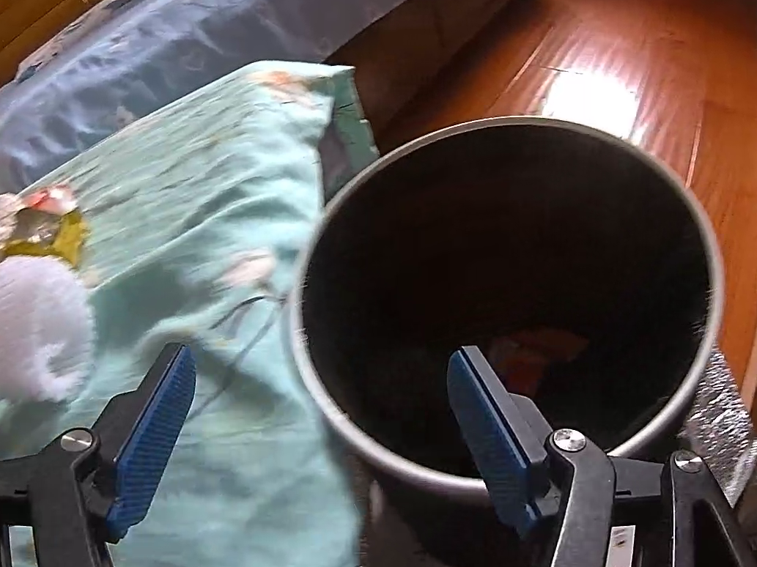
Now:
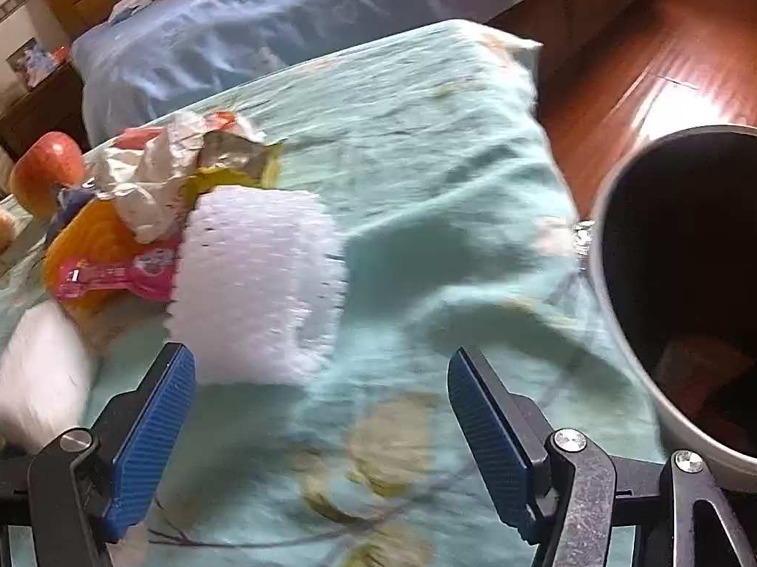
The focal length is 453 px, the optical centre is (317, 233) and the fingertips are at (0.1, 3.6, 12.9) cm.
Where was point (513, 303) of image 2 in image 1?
[186, 331]
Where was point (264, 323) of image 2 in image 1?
[20, 357]
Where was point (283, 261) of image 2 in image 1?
[29, 311]
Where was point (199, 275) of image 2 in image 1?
out of view
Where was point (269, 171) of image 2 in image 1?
[61, 236]
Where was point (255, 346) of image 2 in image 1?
[18, 373]
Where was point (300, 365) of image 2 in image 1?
[53, 386]
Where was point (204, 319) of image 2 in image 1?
out of view
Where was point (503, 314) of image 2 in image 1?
[182, 340]
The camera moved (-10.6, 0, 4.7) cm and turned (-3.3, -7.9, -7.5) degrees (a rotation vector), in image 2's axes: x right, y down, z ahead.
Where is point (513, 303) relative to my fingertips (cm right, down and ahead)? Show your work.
In image 1: (186, 331)
Lens distortion: too large to triangulate
Depth: about 15.3 cm
Right of the camera: about 7.1 cm
Down from the camera: about 2.6 cm
From the fingertips = (right, down, depth) - fingertips = (7.1, 2.6, 15.3) - (0.1, 3.6, 12.9) = (7.0, -1.0, 2.4) cm
Between the fingers? no
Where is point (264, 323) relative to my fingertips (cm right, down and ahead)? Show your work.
In image 1: (20, 357)
Lens distortion: too large to triangulate
Depth: about 16.0 cm
Right of the camera = (x - centre x) * depth / focal length = (264 - 317) * 16.0 / 453 = -1.9 cm
Down from the camera = (y - centre y) * depth / focal length = (323 - 233) * 16.0 / 453 = 3.2 cm
From the fingertips = (right, down, depth) - fingertips = (-1.9, 3.2, 16.0) - (0.1, 3.6, 12.9) = (-2.0, -0.4, 3.1) cm
Between the fingers? no
